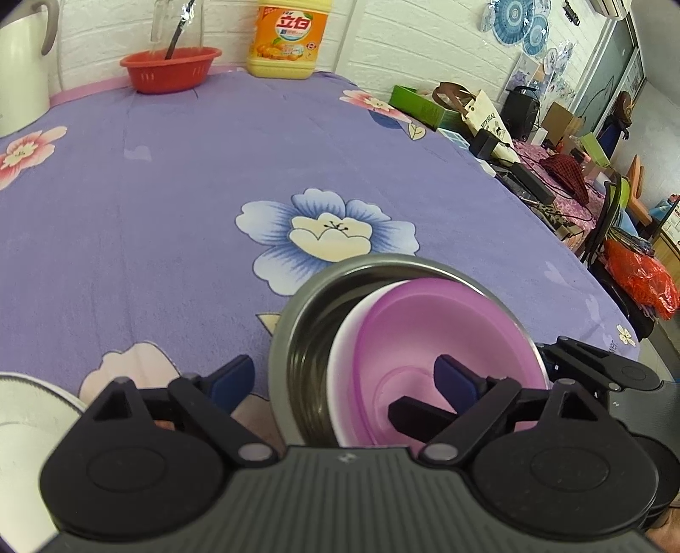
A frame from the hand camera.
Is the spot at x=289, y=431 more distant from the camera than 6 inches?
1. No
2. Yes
1. No
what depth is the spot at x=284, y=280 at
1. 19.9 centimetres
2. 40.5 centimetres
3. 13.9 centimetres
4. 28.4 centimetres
1. 19.9 centimetres
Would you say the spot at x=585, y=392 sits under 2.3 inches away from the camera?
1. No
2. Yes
1. No
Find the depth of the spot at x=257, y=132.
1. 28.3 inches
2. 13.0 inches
2. 13.0 inches
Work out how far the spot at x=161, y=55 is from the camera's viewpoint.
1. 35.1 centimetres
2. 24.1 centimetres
1. 35.1 centimetres
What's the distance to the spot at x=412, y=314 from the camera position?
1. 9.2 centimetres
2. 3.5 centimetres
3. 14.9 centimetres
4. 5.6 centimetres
3. 14.9 centimetres
